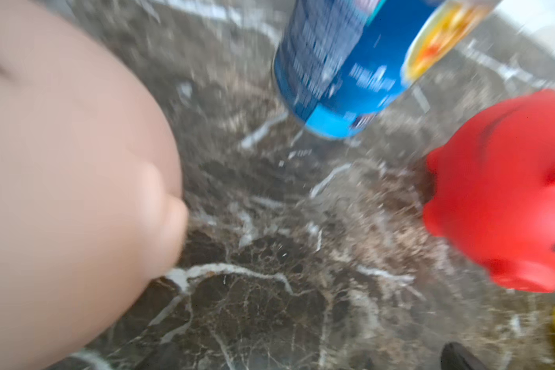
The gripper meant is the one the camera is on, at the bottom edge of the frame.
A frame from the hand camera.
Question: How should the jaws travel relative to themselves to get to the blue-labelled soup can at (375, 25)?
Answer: Roughly 0.029m right, 0.102m up and 0.072m forward.

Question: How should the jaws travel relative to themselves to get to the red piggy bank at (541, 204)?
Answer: Roughly 0.120m right, 0.028m up and 0.060m forward.

